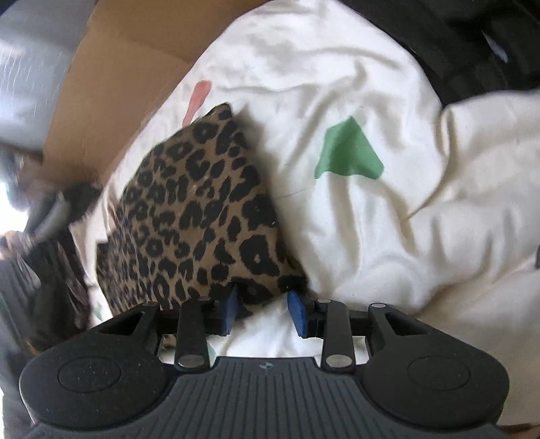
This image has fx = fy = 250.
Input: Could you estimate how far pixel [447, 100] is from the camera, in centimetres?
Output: 10.4 centimetres
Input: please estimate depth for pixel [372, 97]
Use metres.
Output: 0.138 metres
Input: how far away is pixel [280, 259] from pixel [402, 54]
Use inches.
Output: 6.4 inches
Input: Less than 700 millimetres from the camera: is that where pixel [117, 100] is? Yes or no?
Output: yes
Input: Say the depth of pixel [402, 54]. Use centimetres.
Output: 11.9 centimetres
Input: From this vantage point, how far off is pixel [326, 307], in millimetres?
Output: 96 millimetres
